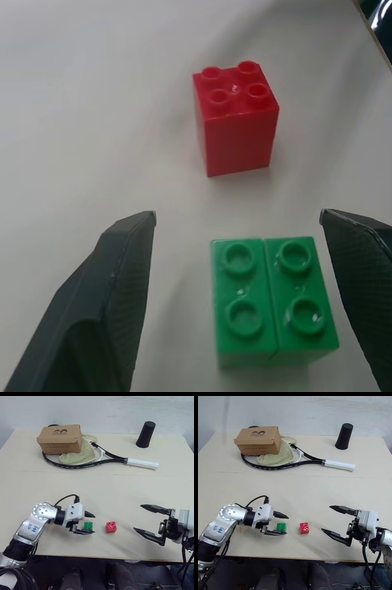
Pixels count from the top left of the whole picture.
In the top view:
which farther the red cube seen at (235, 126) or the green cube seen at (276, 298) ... The red cube.
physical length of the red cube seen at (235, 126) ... 4.6 cm.
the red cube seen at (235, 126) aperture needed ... 3.2 cm.
